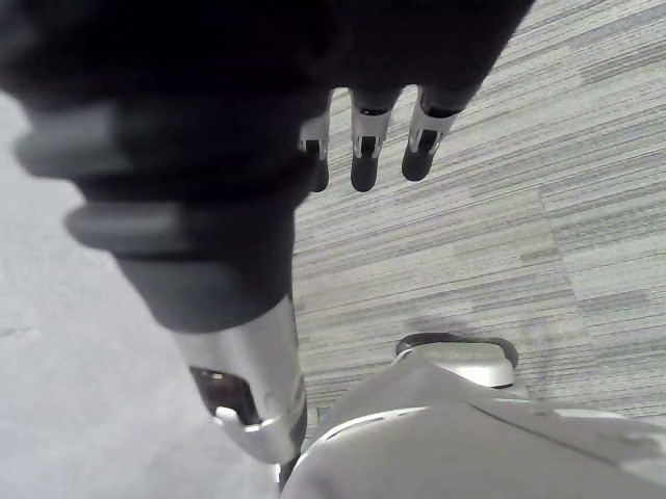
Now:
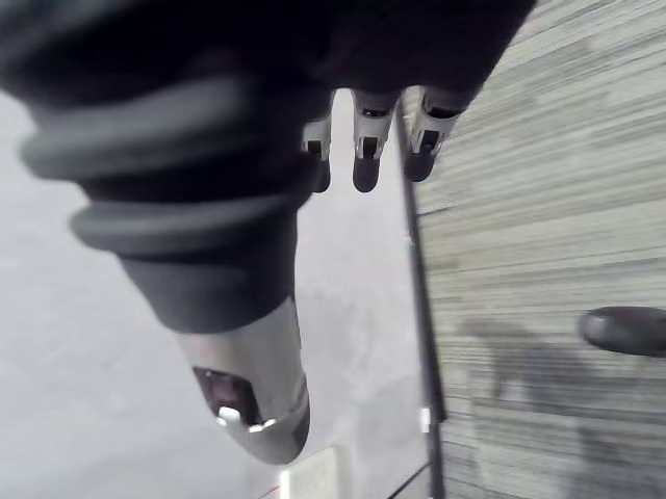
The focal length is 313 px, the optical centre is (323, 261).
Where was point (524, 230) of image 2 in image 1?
[354, 272]
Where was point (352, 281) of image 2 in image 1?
hidden
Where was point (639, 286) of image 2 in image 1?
[434, 317]
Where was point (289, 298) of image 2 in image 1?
on the gripper
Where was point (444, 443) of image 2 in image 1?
hidden
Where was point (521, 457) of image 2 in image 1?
hidden
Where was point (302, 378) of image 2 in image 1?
on the gripper
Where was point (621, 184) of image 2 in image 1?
[418, 233]
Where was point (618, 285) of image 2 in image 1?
[420, 317]
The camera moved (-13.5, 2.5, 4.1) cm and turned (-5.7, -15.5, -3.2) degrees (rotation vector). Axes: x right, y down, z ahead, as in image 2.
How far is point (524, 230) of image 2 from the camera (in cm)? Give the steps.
Same point in image 1: (354, 272)
Lens distortion: small
Without the rotation = (354, 272) rotated by (5.7, 15.5, 3.2) degrees = (444, 245)
Disparity in x = 444 - 524 = -80 px
Pixels from centre = 444 - 323 = 121 px
Depth = (focal length · move right - pixels from centre · move ahead) / disparity = (313 · (-13.5) - 121 · 4.1) / (-80) = (-4225.5 - 496.1) / (-80) = -4721.6 / (-80) = 59.0 cm
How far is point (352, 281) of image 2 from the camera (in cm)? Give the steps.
Same point in image 1: hidden, so can't triangulate
Depth by eye ≈ 53.6 cm
